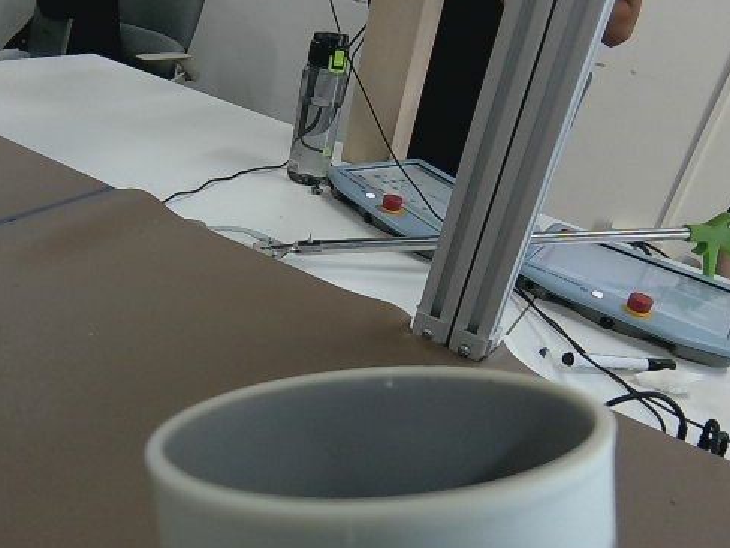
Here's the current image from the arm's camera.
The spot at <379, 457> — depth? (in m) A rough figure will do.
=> Approximately 0.17 m.
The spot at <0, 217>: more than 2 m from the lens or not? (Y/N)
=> N.
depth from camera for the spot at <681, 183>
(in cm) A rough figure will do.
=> Approximately 226 cm.
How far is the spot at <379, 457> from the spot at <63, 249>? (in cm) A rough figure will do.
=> Approximately 51 cm.
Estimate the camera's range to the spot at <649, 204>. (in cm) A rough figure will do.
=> Approximately 233 cm.
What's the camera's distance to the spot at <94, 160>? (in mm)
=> Approximately 1056 mm.
